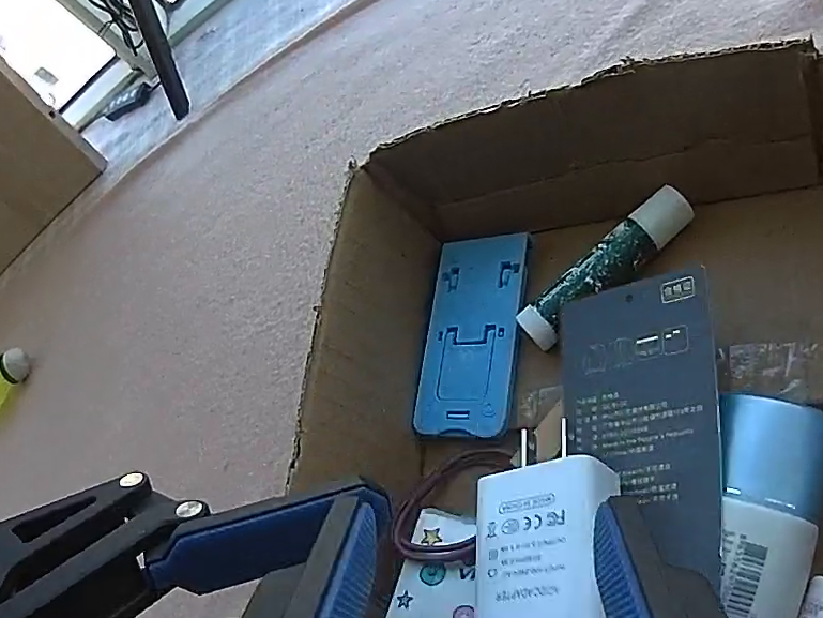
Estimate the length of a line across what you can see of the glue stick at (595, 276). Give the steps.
True size ≈ 7.0 cm
Opposite edges: (529, 335), (684, 199)
Apparent size = sqrt((684 - 529)^2 + (335 - 199)^2) = 206 px
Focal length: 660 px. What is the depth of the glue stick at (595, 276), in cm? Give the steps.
Distance = focal length * true size / apparent size = 660 * 7.0 / 206 = 22.4 cm
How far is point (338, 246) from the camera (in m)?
0.214
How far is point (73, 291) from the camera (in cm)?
44.8
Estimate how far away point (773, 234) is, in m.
0.206
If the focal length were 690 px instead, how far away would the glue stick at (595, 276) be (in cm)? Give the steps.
Distance = focal length * true size / apparent size = 690 * 7.0 / 206 = 23.4 cm
